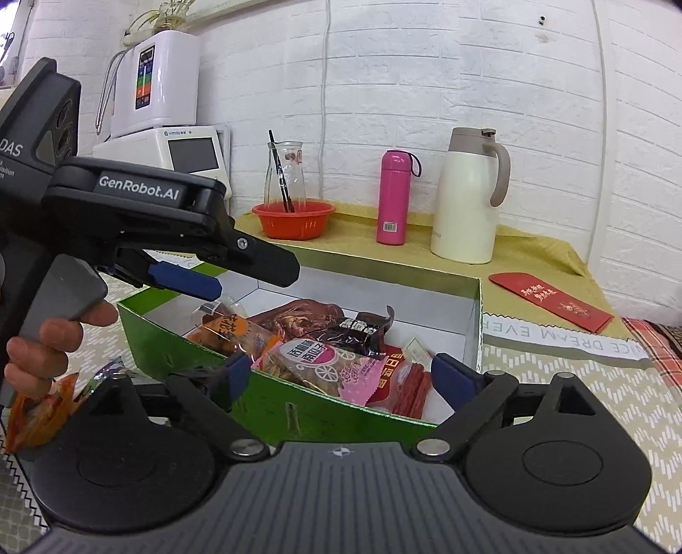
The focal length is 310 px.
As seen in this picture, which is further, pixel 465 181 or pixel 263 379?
pixel 465 181

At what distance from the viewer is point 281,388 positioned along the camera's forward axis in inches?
6.30

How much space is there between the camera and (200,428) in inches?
2.40

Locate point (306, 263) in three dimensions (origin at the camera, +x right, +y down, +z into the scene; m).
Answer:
(-0.043, -0.017, 0.377)

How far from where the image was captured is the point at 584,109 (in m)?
0.47

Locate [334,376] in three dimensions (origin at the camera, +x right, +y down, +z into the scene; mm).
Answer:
(-5, 62, 193)

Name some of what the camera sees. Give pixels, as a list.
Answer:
- orange snack packet [38, 409]

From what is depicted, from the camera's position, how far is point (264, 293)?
1.348 feet

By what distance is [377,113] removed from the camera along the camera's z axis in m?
0.66

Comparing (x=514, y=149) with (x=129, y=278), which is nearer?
(x=129, y=278)

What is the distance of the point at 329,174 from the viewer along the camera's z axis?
75.3 centimetres

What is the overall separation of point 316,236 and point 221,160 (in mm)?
398

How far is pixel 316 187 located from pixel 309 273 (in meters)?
0.46

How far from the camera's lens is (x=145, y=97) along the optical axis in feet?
2.04

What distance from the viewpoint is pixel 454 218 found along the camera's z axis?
1.871 ft

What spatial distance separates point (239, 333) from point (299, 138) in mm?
644

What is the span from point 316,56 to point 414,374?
765mm

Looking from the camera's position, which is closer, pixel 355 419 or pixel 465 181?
pixel 355 419
